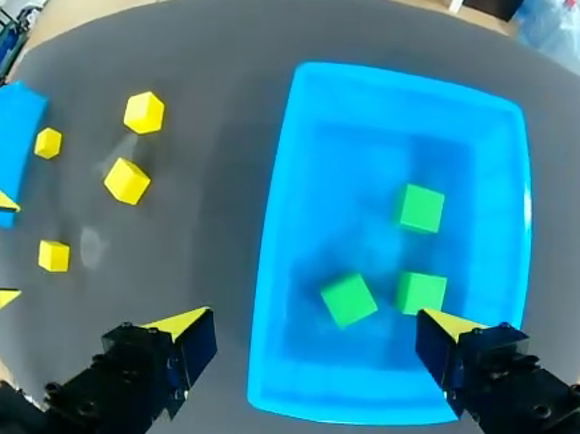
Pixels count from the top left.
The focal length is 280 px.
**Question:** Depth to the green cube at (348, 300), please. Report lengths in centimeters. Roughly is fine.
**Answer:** Depth: 18 cm.

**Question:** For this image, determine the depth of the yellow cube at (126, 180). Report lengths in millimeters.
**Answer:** The camera is 207 mm from the yellow cube at (126, 180).

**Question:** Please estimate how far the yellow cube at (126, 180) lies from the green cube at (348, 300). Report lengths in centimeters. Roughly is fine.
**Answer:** It comes to 22 cm.

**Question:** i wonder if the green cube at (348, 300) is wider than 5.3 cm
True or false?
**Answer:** false

